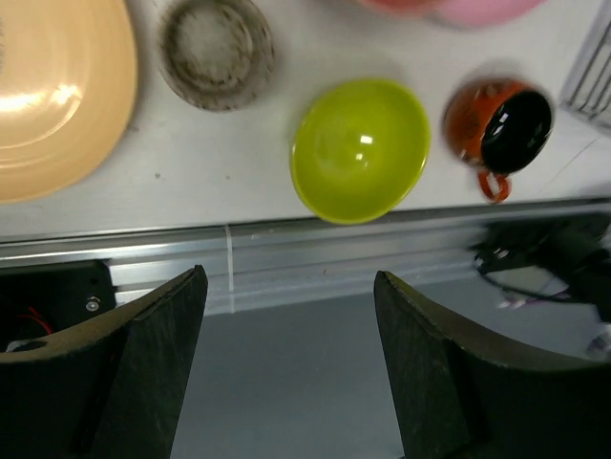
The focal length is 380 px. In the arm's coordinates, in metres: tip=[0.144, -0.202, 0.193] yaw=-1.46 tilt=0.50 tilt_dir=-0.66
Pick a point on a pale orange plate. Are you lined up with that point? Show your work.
Pale orange plate: at (69, 66)
Spot straight below the gripper: (218, 144)
Error right in the image ≈ -0.089 m
Error up in the image ≈ 0.061 m
Image right, in the arm's axes = (cos(yaw), sin(yaw)) = (cos(-1.46), sin(-1.46)) = (0.111, -0.994)
Image up, in the arm's axes = (-sin(yaw), cos(yaw)) = (0.994, 0.111)
Move = error right × image right + error up × image up = -0.089 × (0.111, -0.994) + 0.061 × (0.994, 0.111) = (0.051, 0.095) m
Target = tip + move = (0.144, -0.202) + (0.051, 0.095) = (0.195, -0.107) m
Distance to move = √(0.051² + 0.095²) = 0.108 m
Lined up (within 0.02 m)? 0.108 ≥ 0.02, so no
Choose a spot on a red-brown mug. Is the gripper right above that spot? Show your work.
Red-brown mug: at (491, 110)
Spot straight below the gripper: (218, 144)
Error right in the image ≈ 0.207 m
Error up in the image ≈ 0.025 m
Image right, in the arm's axes = (cos(yaw), sin(yaw)) = (cos(-1.46), sin(-1.46)) = (0.111, -0.994)
Image up, in the arm's axes = (-sin(yaw), cos(yaw)) = (0.994, 0.111)
Move = error right × image right + error up × image up = 0.207 × (0.111, -0.994) + 0.025 × (0.994, 0.111) = (0.048, -0.203) m
Target = tip + move = (0.144, -0.202) + (0.048, -0.203) = (0.192, -0.405) m
Distance to move = √(0.048² + (-0.203)²) = 0.209 m
Lined up (within 0.02 m)? 0.209 ≥ 0.02, so no
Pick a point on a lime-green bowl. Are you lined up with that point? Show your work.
Lime-green bowl: at (361, 145)
Spot straight below the gripper: (218, 144)
Error right in the image ≈ 0.117 m
Error up in the image ≈ -0.007 m
Image right, in the arm's axes = (cos(yaw), sin(yaw)) = (cos(-1.46), sin(-1.46)) = (0.111, -0.994)
Image up, in the arm's axes = (-sin(yaw), cos(yaw)) = (0.994, 0.111)
Move = error right × image right + error up × image up = 0.117 × (0.111, -0.994) + (-0.007) × (0.994, 0.111) = (0.006, -0.117) m
Target = tip + move = (0.144, -0.202) + (0.006, -0.117) = (0.150, -0.319) m
Distance to move = √(0.006² + (-0.117)²) = 0.117 m
Lined up (within 0.02 m)? 0.117 ≥ 0.02, so no
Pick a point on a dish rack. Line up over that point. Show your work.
Dish rack: at (586, 95)
Spot straight below the gripper: (218, 144)
Error right in the image ≈ 0.381 m
Error up in the image ≈ 0.020 m
Image right, in the arm's axes = (cos(yaw), sin(yaw)) = (cos(-1.46), sin(-1.46)) = (0.111, -0.994)
Image up, in the arm's axes = (-sin(yaw), cos(yaw)) = (0.994, 0.111)
Move = error right × image right + error up × image up = 0.381 × (0.111, -0.994) + 0.020 × (0.994, 0.111) = (0.062, -0.376) m
Target = tip + move = (0.144, -0.202) + (0.062, -0.376) = (0.206, -0.578) m
Distance to move = √(0.062² + (-0.376)²) = 0.381 m
Lined up before the move (within 0.02 m)? 0.381 ≥ 0.02, so no
